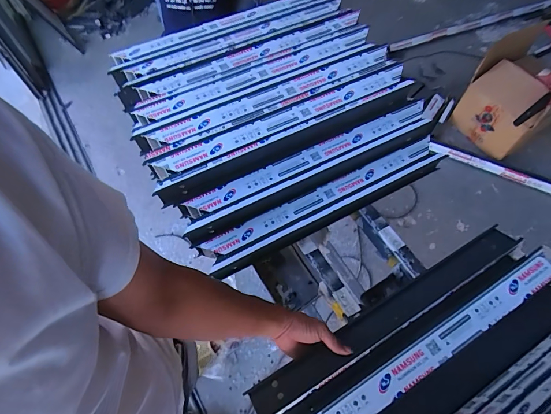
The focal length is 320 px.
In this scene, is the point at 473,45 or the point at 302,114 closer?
the point at 302,114

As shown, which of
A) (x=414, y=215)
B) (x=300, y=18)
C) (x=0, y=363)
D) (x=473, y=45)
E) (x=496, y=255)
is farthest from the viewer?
(x=473, y=45)

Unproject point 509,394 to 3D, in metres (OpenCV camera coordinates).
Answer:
(0.322, 0.257, 0.447)

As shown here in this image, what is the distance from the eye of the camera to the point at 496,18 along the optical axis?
222.0 centimetres

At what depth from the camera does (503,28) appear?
86.38 inches

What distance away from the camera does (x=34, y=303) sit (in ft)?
0.59

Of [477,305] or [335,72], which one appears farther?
[335,72]

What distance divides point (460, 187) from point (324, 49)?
127.9 centimetres

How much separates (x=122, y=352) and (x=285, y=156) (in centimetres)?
46.1

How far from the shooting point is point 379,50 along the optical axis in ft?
2.36

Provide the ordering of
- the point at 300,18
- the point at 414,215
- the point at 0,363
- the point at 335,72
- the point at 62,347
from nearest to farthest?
1. the point at 0,363
2. the point at 62,347
3. the point at 335,72
4. the point at 300,18
5. the point at 414,215

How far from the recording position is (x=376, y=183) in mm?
695

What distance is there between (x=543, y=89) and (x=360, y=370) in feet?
5.16

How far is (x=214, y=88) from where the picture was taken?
689 mm

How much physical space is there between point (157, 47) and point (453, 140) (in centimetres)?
163.9

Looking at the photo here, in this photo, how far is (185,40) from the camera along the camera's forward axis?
2.546 feet

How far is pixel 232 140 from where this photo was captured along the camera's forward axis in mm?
626

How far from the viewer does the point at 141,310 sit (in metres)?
0.34

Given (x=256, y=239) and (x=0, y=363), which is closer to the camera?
(x=0, y=363)

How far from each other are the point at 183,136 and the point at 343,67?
1.238 feet

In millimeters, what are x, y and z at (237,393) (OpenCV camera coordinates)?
(-143, 695, 1211)

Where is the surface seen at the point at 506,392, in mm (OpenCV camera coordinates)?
(323, 258, 453)

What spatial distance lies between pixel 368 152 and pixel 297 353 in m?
0.42
